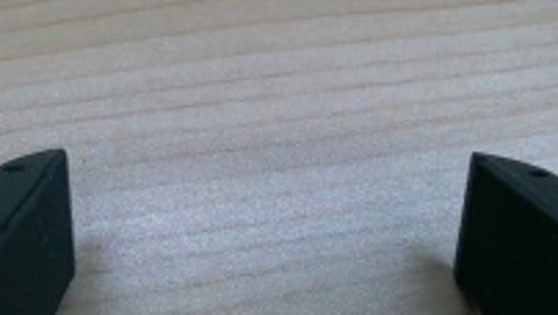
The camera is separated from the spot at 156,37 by 132mm.
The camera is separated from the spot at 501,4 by 145mm.
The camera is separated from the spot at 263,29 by 136mm.
